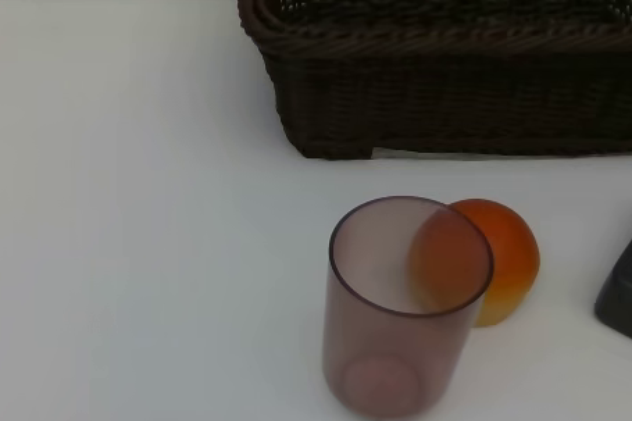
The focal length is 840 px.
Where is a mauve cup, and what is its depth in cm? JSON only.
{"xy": [411, 266], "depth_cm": 40.7}
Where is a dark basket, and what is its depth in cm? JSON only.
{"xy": [550, 74], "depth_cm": 46.2}
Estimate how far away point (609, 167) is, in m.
0.529
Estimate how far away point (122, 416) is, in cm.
43.3
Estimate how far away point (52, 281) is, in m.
0.484
